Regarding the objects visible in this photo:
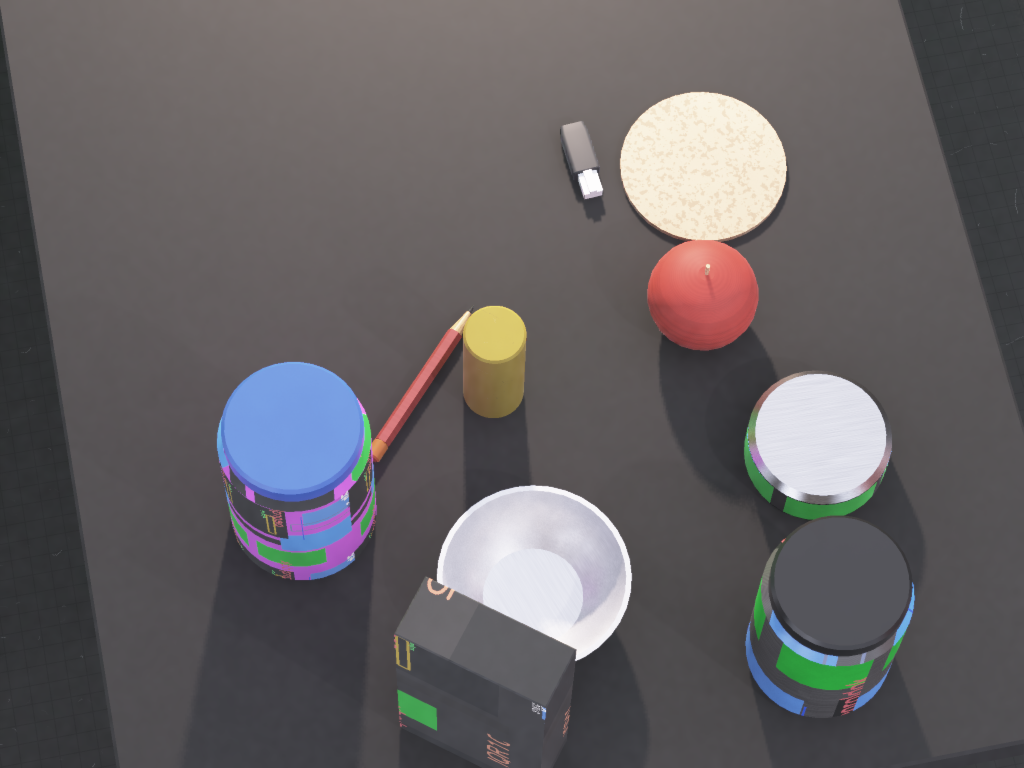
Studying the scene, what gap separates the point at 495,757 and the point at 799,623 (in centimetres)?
19.3

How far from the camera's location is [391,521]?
5.830 ft

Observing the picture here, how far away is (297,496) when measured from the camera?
1.639 metres

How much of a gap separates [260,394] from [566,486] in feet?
0.730

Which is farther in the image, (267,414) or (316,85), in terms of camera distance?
(316,85)

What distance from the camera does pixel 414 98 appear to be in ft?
6.192

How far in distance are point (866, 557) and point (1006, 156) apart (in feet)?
3.347

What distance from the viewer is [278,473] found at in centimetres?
163.8

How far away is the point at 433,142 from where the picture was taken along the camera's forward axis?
187.5 cm

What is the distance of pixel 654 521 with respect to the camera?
1779 mm

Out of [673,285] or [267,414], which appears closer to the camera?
[267,414]

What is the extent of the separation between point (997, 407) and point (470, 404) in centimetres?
31.7

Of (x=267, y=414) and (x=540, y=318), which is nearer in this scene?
(x=267, y=414)

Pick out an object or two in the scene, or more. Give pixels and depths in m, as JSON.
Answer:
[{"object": "pencil", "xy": [418, 387], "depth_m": 1.801}, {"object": "plug", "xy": [581, 158], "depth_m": 1.859}]

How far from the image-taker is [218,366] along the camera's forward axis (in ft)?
5.951

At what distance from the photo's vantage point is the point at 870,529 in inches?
64.86

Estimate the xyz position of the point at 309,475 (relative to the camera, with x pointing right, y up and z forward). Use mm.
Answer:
(-110, -50, 1638)

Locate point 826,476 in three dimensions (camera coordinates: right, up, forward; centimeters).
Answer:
(18.3, -5.4, 175.5)
